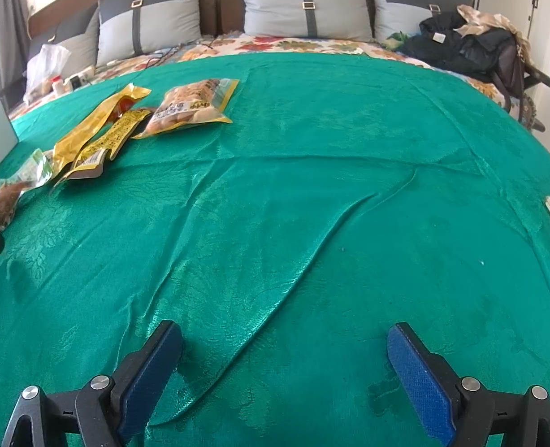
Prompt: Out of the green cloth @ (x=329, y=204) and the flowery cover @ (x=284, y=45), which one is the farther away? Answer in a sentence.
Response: Comparing how far the green cloth @ (x=329, y=204) and the flowery cover @ (x=284, y=45) are from the camera, the farther is the flowery cover.

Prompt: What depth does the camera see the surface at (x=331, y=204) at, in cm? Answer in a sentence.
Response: The depth of the surface at (x=331, y=204) is 16.6 centimetres.

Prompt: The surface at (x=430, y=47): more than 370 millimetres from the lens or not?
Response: yes

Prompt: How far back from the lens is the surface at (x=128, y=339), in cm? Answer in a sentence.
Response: In camera coordinates, the surface at (x=128, y=339) has a depth of 11.0 centimetres.

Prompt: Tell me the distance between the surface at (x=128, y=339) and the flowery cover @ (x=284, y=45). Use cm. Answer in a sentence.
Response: The distance from the surface at (x=128, y=339) to the flowery cover @ (x=284, y=45) is 101.9 centimetres.

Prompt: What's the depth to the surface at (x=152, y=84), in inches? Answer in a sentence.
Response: The surface at (x=152, y=84) is at a depth of 14.7 inches.

